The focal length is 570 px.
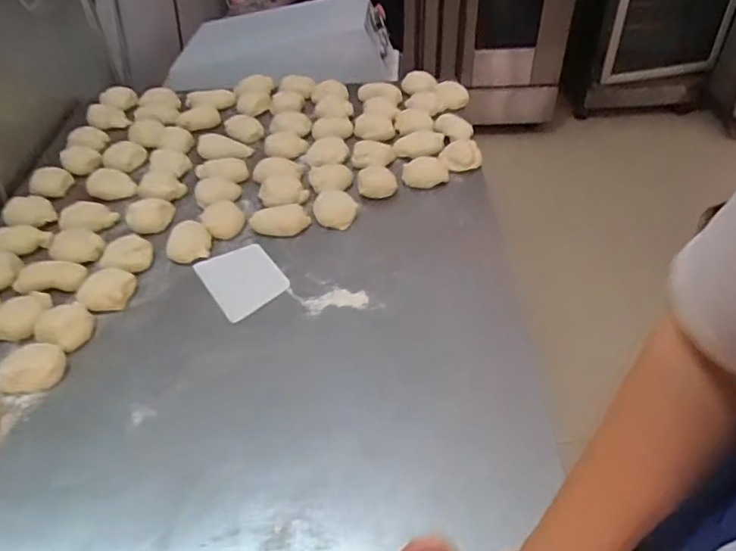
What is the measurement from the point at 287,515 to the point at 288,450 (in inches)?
2.68

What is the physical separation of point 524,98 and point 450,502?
6.824ft

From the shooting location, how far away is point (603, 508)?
1.336 ft

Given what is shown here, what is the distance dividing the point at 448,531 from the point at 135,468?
0.327m

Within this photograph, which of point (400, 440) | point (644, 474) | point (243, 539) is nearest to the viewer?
point (644, 474)

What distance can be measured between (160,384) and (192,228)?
262 millimetres

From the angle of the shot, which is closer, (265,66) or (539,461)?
(539,461)

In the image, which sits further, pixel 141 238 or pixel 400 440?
pixel 141 238

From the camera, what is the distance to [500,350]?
27.42 inches

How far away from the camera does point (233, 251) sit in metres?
0.827

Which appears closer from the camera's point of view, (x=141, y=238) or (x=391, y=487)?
(x=391, y=487)

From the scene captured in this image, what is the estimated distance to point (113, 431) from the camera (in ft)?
2.065

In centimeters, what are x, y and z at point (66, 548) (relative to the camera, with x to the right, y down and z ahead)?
(-29.0, 26.2, 54.9)

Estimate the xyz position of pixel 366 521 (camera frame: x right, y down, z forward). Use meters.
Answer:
(-0.001, 0.237, 0.551)

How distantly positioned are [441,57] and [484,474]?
72.94 inches

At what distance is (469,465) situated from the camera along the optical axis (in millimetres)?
595

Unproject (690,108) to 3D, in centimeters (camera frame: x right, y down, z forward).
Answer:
(137.1, -71.0, 242.9)

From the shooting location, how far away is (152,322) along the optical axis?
74.4cm

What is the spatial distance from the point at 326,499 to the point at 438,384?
0.619ft

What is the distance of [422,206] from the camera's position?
35.18 inches

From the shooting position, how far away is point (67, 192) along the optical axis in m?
0.984

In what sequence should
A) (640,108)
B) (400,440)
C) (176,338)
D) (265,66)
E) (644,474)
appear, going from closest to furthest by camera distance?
(644,474)
(400,440)
(176,338)
(265,66)
(640,108)

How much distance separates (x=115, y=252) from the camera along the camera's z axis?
0.793 metres
